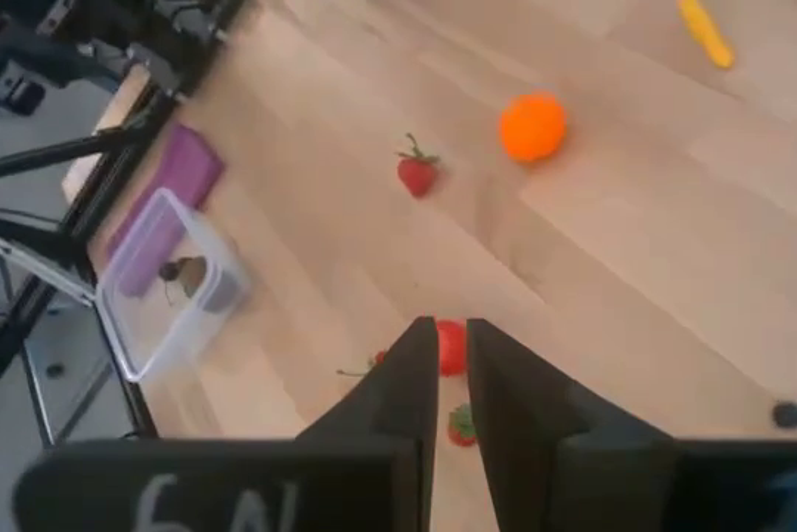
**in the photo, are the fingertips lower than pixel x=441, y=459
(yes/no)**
no

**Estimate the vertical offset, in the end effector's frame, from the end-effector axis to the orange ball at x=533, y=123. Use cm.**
2.9 cm up

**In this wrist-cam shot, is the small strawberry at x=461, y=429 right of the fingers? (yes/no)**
yes

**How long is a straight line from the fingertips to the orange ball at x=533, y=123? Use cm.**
approx. 29.6 cm

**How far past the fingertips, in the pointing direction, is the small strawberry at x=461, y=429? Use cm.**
approx. 19.4 cm

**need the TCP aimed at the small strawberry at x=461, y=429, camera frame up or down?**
down

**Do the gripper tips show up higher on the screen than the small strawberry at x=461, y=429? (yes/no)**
yes

